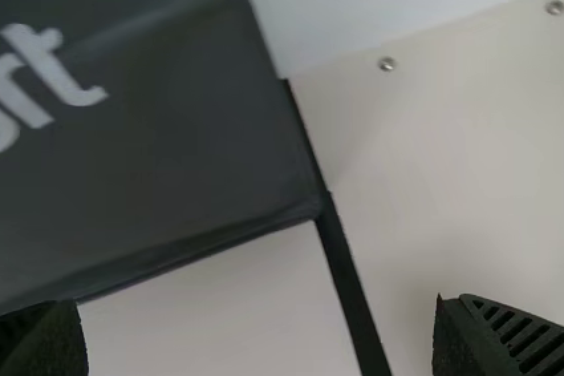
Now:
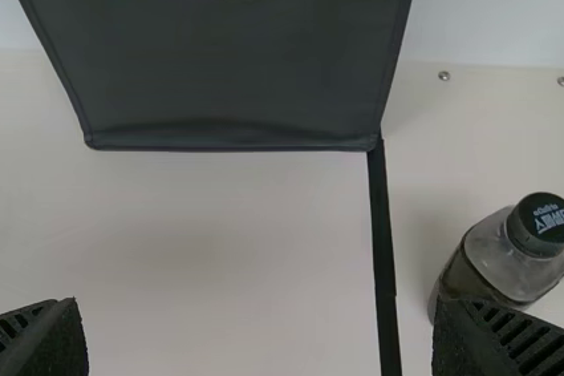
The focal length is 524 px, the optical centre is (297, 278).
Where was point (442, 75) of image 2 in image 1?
[382, 63]
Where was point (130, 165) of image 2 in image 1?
hidden
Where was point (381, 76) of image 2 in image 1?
[282, 140]
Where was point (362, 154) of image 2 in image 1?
[309, 224]
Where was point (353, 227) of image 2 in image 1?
[324, 338]
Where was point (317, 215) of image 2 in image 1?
[273, 336]
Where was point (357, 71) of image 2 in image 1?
[243, 150]
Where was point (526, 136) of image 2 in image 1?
[523, 111]
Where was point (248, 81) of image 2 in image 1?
[104, 219]
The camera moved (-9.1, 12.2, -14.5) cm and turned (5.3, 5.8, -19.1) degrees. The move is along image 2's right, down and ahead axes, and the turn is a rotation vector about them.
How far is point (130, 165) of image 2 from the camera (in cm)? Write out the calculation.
Match in image 1: hidden, so can't triangulate
Depth: about 52.2 cm
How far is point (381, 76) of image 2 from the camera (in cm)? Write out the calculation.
Match in image 1: (282, 140)
Lens distortion: small
Corrected for the turn = (282, 140) rotated by (-5.3, -5.8, 19.1) degrees = (268, 183)
Parallax in x = 268 - 381 = -113 px
Pixels from centre = 268 - 297 = -29 px
Depth = (focal length * move right - pixels from centre * move ahead) / parallax = (524 * (-9.1) - (-29) * (-14.5)) / (-113) = (-4768.4 - 420.5) / (-113) = -5188.9 / (-113) = 45.9 cm
